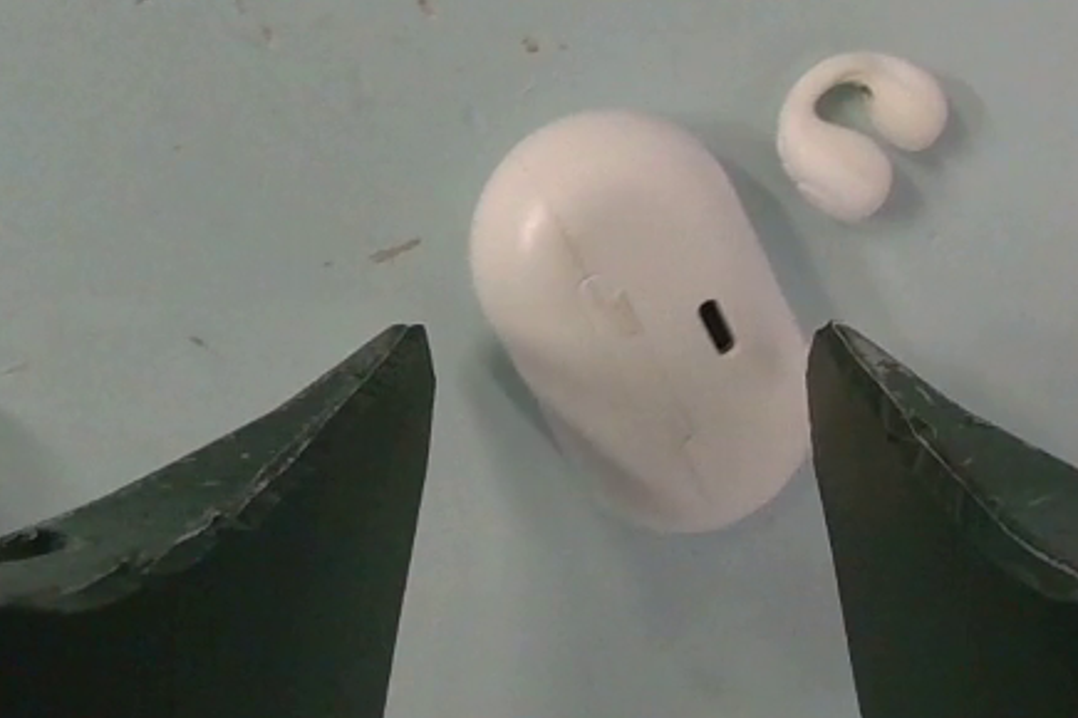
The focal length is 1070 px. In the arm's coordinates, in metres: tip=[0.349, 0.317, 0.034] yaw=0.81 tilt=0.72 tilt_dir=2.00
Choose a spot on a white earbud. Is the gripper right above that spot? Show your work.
White earbud: at (833, 159)
Where the gripper would land: (617, 347)
Gap right in the image ≈ 0.037 m
Gap up in the image ≈ 0.023 m
Image right, in the arm's axes = (cos(yaw), sin(yaw)) = (cos(0.81), sin(0.81)) = (0.689, 0.724)
Image up, in the arm's axes = (-sin(yaw), cos(yaw)) = (-0.724, 0.689)
Move = gap right · image right + gap up · image up = 0.037 · (0.689, 0.724) + 0.023 · (-0.724, 0.689) = (0.009, 0.043) m
New position = tip + move = (0.349, 0.317) + (0.009, 0.043) = (0.358, 0.360) m
Distance to move = √(0.009² + 0.043²) = 0.044 m
Lined up (within 0.02 m)? 0.044 ≥ 0.02, so no
